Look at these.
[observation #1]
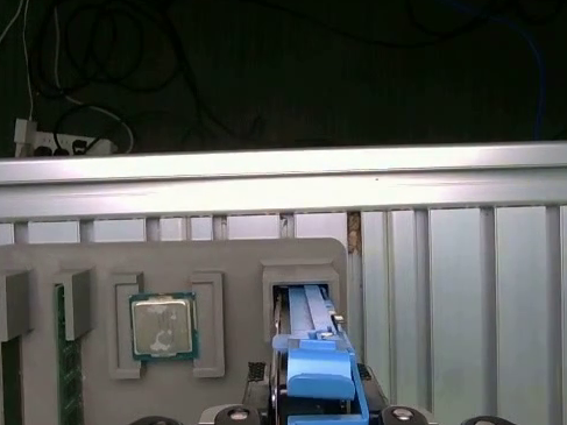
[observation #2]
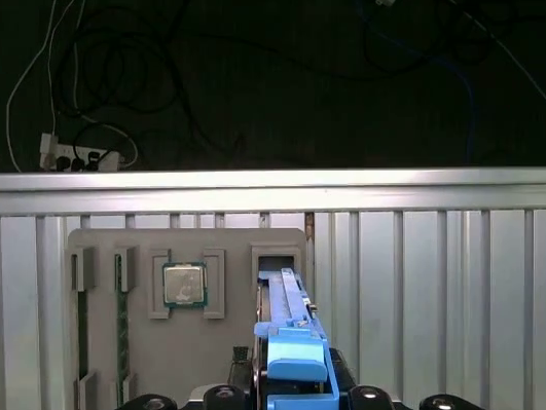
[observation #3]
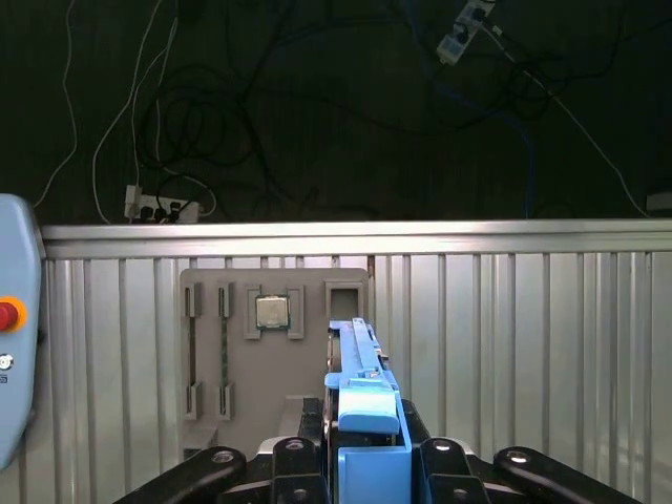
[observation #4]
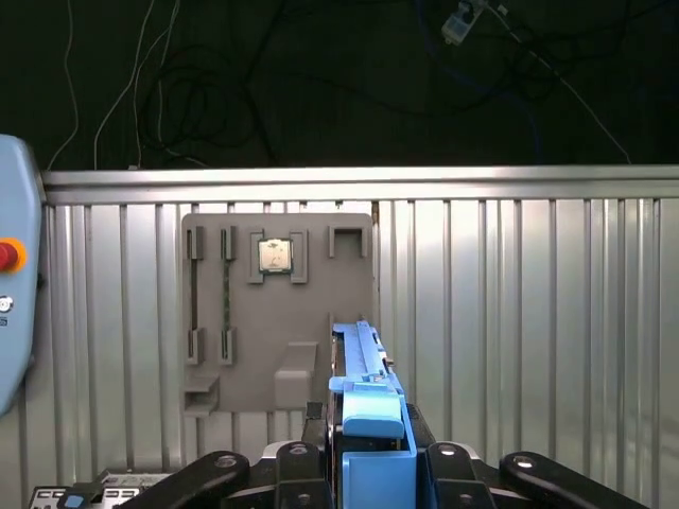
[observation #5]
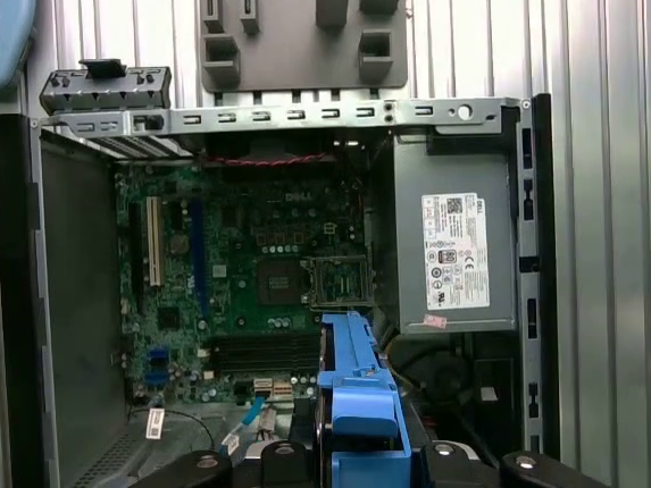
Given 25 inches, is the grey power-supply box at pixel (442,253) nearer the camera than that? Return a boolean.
true
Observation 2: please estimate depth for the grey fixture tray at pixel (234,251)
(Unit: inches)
13.9 inches
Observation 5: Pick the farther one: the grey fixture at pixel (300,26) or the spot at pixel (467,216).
the grey fixture at pixel (300,26)
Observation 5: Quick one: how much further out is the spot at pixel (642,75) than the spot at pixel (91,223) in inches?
2.6 inches
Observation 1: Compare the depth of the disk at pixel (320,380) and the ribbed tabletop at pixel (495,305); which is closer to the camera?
the disk
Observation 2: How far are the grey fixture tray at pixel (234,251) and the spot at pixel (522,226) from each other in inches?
10.3 inches
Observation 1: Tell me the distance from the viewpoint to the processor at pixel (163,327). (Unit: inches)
10.1 inches
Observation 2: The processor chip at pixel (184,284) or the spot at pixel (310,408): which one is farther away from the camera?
the processor chip at pixel (184,284)
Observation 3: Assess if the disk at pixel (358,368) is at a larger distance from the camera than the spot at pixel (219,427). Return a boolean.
false
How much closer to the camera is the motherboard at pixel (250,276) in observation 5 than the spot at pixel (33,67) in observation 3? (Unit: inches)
33.9 inches
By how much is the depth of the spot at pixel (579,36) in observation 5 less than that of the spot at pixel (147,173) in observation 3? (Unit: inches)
32.8 inches
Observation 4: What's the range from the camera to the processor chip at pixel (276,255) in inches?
17.5 inches
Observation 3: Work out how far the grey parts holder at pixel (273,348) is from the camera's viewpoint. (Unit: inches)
18.1 inches
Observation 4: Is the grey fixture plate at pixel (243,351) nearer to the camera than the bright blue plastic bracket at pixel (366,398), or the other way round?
the bright blue plastic bracket
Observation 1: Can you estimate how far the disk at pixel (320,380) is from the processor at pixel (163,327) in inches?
6.0 inches
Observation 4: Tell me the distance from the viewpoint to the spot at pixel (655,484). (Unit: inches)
18.8 inches
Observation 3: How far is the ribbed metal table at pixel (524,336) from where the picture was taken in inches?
18.6 inches
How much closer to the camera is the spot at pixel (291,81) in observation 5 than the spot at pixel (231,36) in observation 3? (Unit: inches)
32.5 inches
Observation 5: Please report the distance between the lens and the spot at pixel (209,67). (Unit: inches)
16.3 inches
